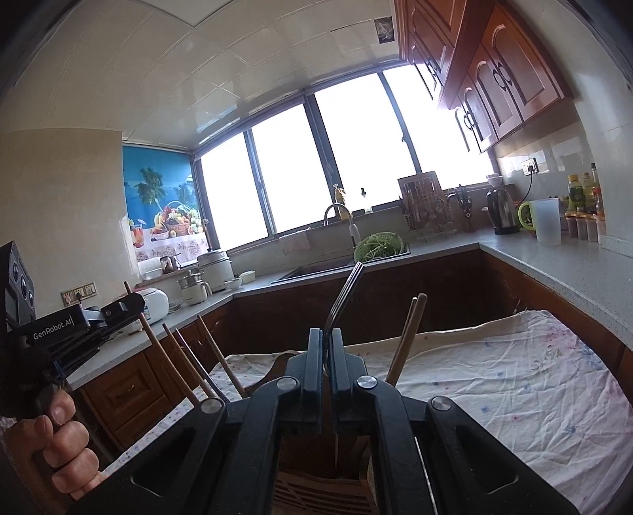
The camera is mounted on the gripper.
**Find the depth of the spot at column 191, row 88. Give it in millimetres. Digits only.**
1178

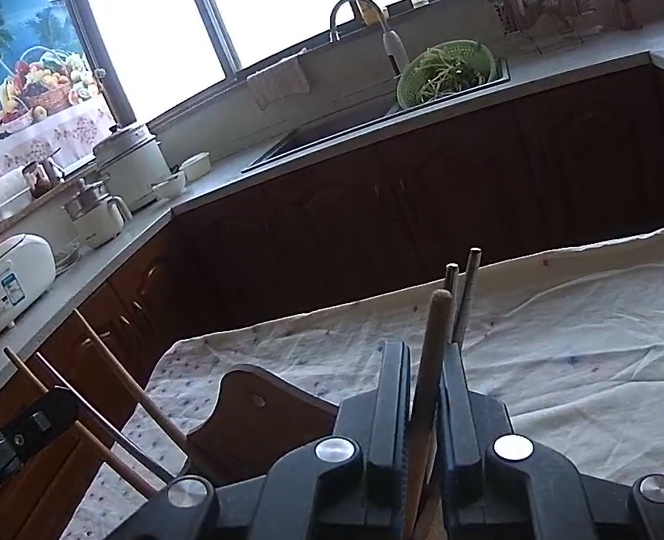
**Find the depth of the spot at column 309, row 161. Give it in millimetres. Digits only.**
1247

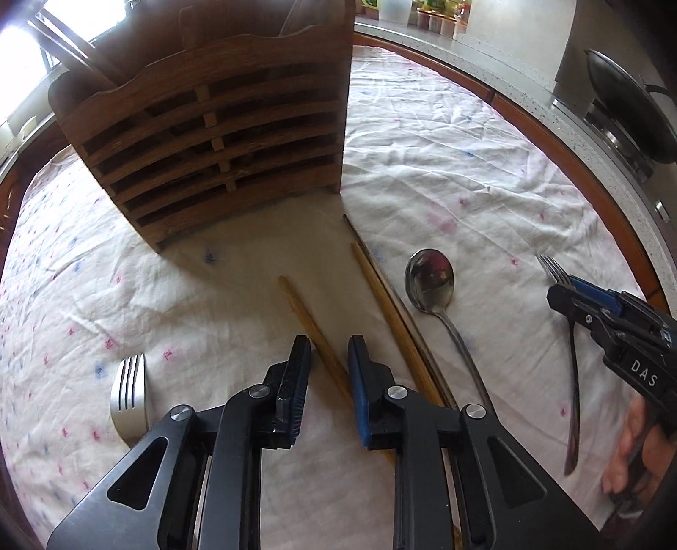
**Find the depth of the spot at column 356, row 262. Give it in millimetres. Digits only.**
151

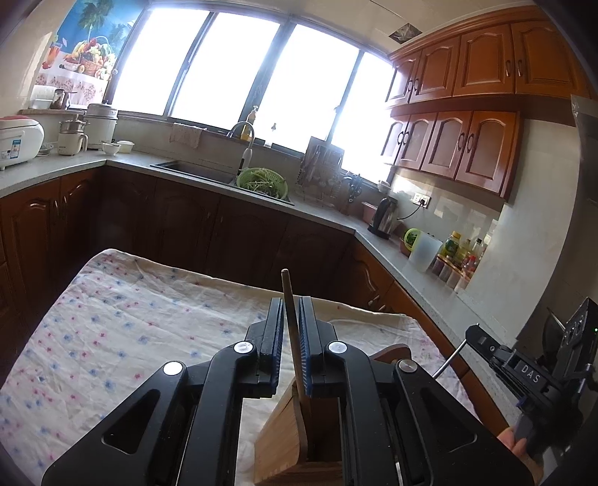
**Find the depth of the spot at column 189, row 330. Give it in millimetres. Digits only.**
314

